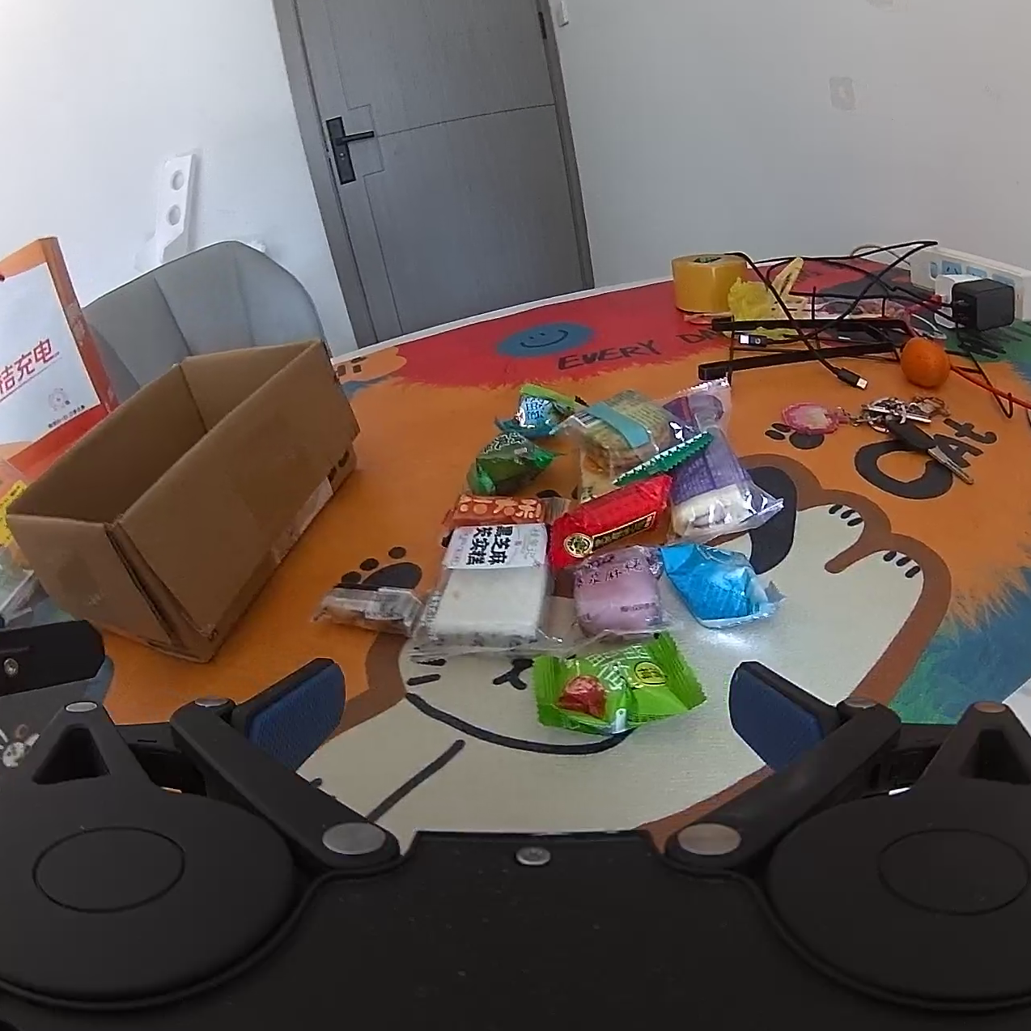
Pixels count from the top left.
**Question:** With y measured upward from the image's bottom edge, is the y of the power strip less than the y of the green packet located at 618,682?
A. no
B. yes
**Answer:** A

**Question:** Suppose the red packet located at 610,524 got nudged directly toward the power strip. Would it move to the left or right in the image?
A. right
B. left
**Answer:** A

**Question:** Printed on a clear overhead transparency and flipped over, which side of the blue packet located at 715,585 would the power strip show up on, right or left?
A. left
B. right
**Answer:** A

**Question:** Going from the top of the image toward the bottom, which do you get to later: the power strip or the blue packet located at 715,585?
A. the blue packet
B. the power strip
**Answer:** A

**Question:** To centre the tape roll in the photo, should the camera be panned left or right?
A. right
B. left
**Answer:** A

**Question:** Scanning the photo from top to bottom, do you reach the purple bun before the tape roll?
A. yes
B. no
**Answer:** B

